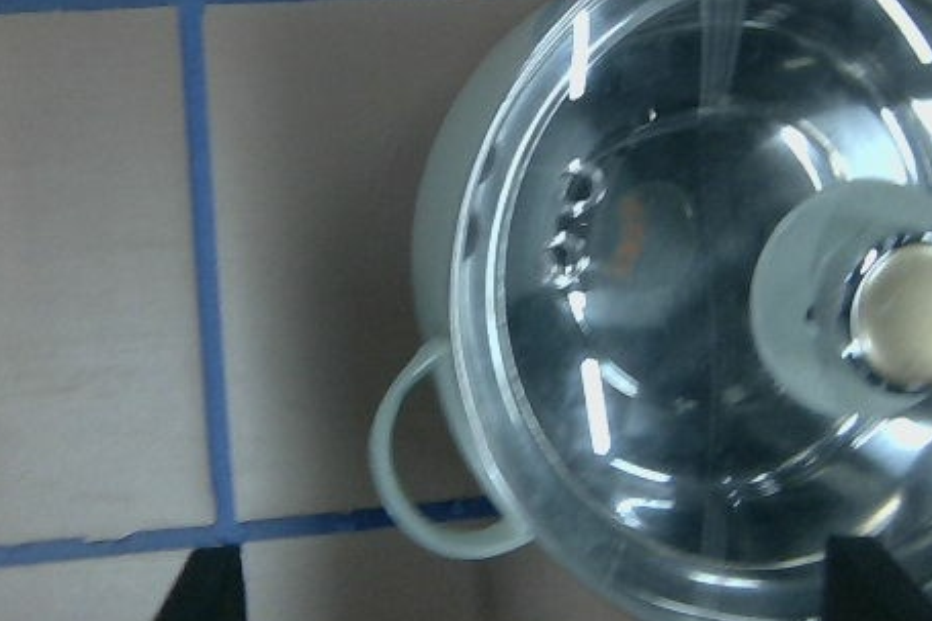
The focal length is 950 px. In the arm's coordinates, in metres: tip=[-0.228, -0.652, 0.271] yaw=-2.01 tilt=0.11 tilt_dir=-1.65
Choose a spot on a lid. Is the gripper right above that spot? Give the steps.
Lid: pixel (777, 300)
Spot straight below the gripper: (444, 374)
Gap right in the picture ≈ 0.118 m
Gap up in the picture ≈ 0.018 m
Picture right, in the arm's axes = (cos(yaw), sin(yaw)) = (cos(-2.01), sin(-2.01)) = (-0.425, -0.905)
Picture up, in the arm's axes = (-sin(yaw), cos(yaw)) = (0.905, -0.425)
Move = gap right × picture right + gap up × picture up = 0.118 × (-0.425, -0.905) + 0.018 × (0.905, -0.425) = (-0.034, -0.114) m
Target = tip + move = (-0.228, -0.652) + (-0.034, -0.114) = (-0.262, -0.766) m
Distance to move = √((-0.034)² + (-0.114)²) = 0.119 m
Lined up (within 0.02 m)? 0.119 ≥ 0.02, so no
